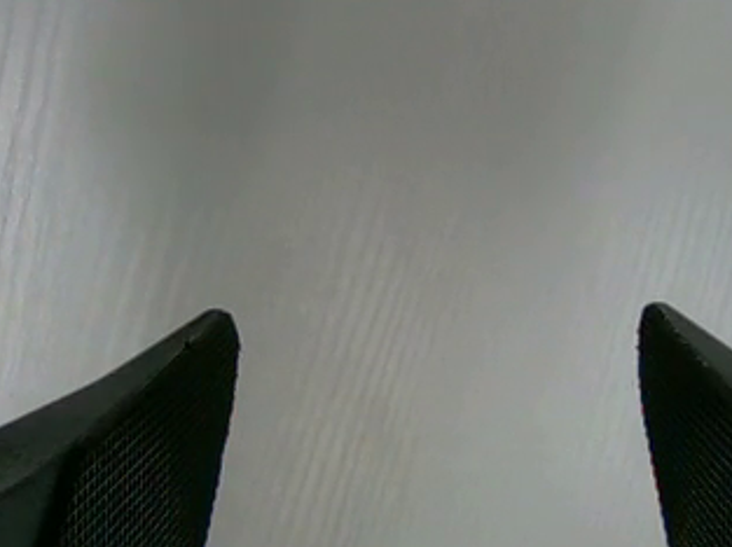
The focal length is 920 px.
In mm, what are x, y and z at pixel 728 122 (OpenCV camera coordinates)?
(117, -49, 285)

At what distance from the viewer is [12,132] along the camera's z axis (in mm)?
235

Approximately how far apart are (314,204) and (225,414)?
0.395 feet

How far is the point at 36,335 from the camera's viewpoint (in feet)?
0.821

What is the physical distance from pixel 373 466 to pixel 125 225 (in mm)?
104

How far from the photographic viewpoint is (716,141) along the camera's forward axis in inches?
11.24

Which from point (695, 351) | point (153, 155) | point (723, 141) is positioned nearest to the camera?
point (695, 351)

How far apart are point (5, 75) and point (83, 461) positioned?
0.551 feet

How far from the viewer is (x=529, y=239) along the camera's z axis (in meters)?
0.278

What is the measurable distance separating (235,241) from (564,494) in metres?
0.140

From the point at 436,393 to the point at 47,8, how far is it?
0.505 feet

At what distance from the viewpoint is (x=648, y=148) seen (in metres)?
0.280

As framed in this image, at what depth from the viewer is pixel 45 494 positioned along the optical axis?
0.084 m

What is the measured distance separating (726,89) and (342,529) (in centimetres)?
18.3

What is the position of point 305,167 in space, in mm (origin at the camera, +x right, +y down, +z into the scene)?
(-17, -30, 255)

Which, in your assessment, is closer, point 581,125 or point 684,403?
point 684,403

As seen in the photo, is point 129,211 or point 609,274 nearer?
point 129,211

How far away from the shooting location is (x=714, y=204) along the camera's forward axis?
29.1 centimetres

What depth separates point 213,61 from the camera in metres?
0.242

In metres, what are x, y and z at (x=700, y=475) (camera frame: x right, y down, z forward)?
(0.042, 0.025, 0.113)

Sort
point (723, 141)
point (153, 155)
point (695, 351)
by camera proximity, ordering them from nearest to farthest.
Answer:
point (695, 351), point (153, 155), point (723, 141)

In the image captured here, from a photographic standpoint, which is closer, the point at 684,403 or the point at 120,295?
the point at 684,403

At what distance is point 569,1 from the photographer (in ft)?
0.856
